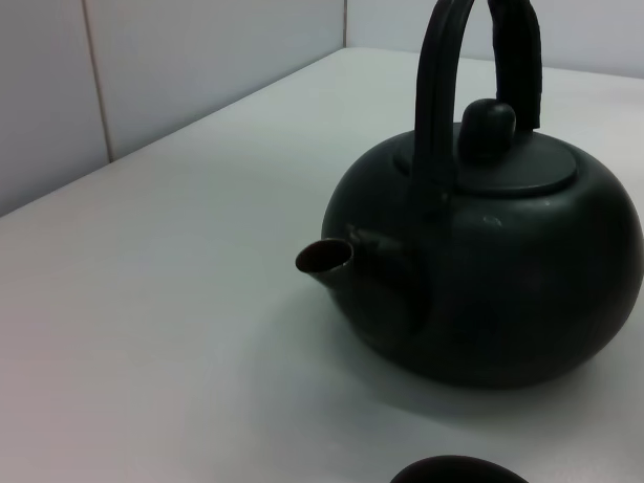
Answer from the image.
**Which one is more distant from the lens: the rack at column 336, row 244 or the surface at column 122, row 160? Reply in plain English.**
There isn't a rack in this view.

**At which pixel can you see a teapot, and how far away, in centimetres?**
column 486, row 260, 22.7 cm

